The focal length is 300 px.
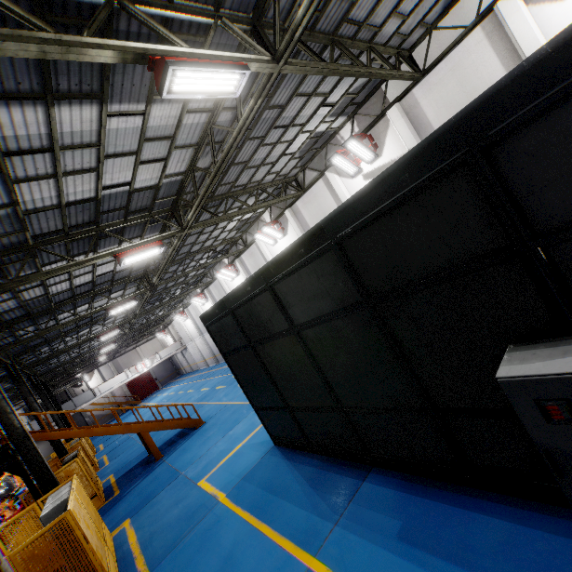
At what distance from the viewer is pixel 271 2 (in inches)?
242

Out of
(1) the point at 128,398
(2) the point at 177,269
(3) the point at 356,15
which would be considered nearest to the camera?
(3) the point at 356,15

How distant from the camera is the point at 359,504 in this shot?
17.2 feet

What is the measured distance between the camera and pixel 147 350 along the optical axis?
51.6 m

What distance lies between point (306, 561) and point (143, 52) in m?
8.25

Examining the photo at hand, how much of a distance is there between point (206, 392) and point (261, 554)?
19.7m

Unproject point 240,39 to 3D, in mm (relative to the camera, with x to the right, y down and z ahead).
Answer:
(-901, -4907, 5941)

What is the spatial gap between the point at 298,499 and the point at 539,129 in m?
7.14

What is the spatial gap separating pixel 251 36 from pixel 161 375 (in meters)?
53.7

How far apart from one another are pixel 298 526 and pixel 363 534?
145 cm

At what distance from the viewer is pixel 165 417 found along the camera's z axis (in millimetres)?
23508

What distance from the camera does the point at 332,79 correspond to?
9.99m

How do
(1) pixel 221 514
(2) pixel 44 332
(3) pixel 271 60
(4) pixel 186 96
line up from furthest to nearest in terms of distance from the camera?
(2) pixel 44 332 → (1) pixel 221 514 → (3) pixel 271 60 → (4) pixel 186 96

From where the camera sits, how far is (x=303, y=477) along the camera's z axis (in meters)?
6.81

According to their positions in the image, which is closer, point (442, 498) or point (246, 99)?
point (442, 498)

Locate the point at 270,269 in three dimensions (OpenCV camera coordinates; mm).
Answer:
(-293, -319, 5623)

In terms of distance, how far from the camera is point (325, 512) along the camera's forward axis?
5477mm

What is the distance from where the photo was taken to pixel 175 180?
10.6 metres

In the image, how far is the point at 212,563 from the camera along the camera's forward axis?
590cm

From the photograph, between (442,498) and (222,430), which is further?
(222,430)

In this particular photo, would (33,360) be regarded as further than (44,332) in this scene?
Yes

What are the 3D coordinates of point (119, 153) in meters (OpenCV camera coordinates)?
(-4.33, -3.45, 7.83)

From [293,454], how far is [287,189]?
14166mm
